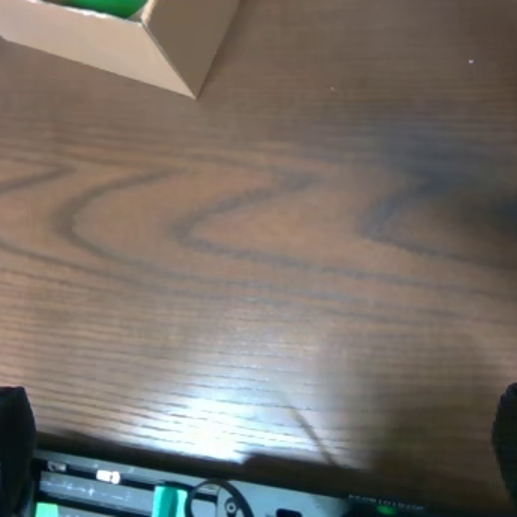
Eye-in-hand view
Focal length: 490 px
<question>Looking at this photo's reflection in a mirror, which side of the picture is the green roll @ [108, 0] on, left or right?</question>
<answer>right</answer>
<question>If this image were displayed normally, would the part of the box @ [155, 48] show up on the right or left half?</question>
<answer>left</answer>
